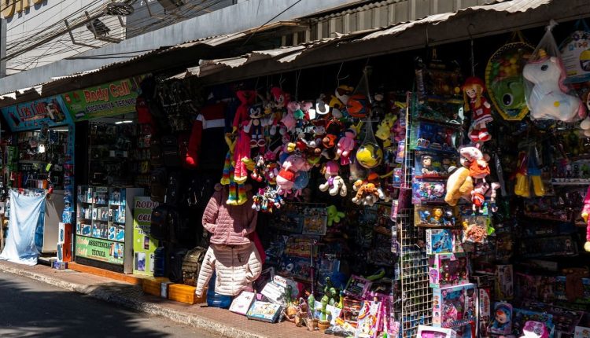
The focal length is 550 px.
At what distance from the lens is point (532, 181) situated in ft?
17.3

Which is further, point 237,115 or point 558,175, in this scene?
point 237,115

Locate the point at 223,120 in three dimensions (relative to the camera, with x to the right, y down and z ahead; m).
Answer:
(-1.02, -0.69, 7.80)

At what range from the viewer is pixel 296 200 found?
7.46 metres

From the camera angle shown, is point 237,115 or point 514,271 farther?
point 237,115

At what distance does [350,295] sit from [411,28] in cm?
326

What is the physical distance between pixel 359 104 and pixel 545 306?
9.12ft

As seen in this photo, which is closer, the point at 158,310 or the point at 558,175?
the point at 558,175

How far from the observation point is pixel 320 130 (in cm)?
628

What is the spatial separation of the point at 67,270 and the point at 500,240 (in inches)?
348

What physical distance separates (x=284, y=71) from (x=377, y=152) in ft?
5.47

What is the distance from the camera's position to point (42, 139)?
12727mm

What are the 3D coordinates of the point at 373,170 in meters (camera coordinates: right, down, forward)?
(0.84, 0.01, 5.89)

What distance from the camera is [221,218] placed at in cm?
750

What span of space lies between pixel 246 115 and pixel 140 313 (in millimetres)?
3322

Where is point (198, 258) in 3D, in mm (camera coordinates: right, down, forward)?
(-1419, 1315, 8078)

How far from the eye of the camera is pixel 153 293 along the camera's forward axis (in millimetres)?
8633

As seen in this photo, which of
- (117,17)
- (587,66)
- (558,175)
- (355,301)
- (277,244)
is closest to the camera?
(587,66)

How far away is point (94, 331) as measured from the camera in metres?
6.86

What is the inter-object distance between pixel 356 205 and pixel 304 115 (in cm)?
144

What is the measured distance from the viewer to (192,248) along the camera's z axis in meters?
8.53

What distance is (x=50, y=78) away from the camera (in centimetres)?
1337

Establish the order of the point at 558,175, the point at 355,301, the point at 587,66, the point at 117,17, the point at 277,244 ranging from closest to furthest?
1. the point at 587,66
2. the point at 558,175
3. the point at 355,301
4. the point at 277,244
5. the point at 117,17
